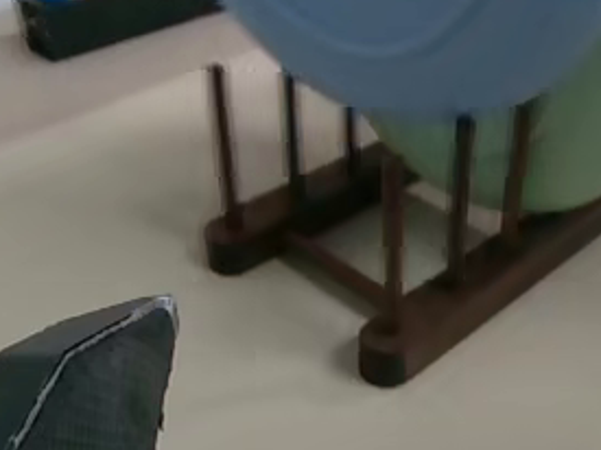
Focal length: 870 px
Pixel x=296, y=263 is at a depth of thirty-nine centimetres.
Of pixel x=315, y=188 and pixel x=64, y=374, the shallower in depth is pixel x=64, y=374.
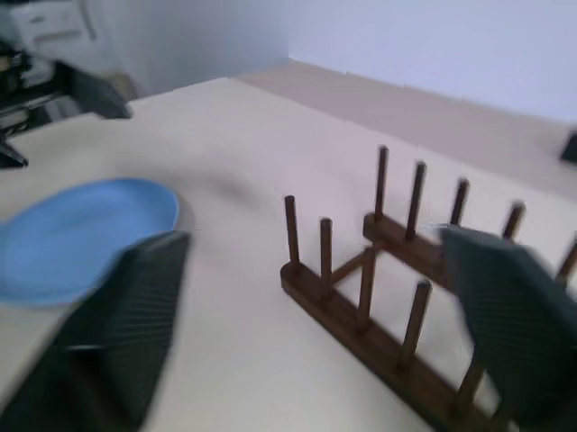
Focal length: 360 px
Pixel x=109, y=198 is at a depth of forty-three centimetres.
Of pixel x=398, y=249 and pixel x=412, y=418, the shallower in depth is pixel x=412, y=418.
